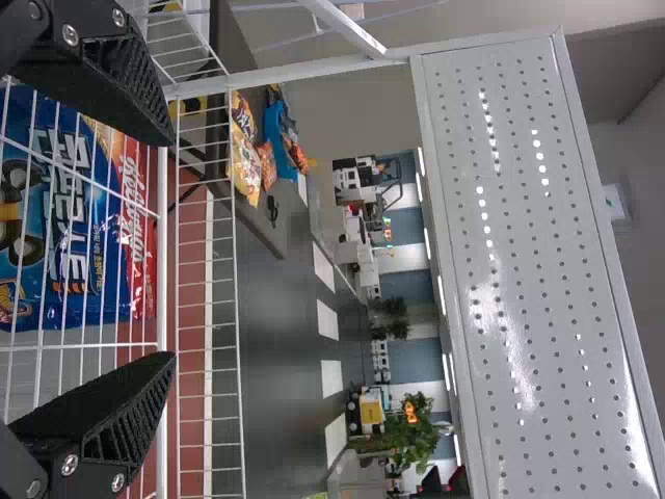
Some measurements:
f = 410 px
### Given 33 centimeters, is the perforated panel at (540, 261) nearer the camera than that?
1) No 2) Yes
1)

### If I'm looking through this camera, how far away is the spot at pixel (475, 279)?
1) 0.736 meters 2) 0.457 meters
2)

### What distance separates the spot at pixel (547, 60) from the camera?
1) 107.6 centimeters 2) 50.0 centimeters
2)

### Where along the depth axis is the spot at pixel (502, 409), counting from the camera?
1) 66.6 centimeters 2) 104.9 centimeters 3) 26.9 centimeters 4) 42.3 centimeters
4)

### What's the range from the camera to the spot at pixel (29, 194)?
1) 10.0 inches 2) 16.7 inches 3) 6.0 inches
2)

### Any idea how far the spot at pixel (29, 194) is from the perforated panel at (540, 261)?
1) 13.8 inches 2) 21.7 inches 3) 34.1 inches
2)

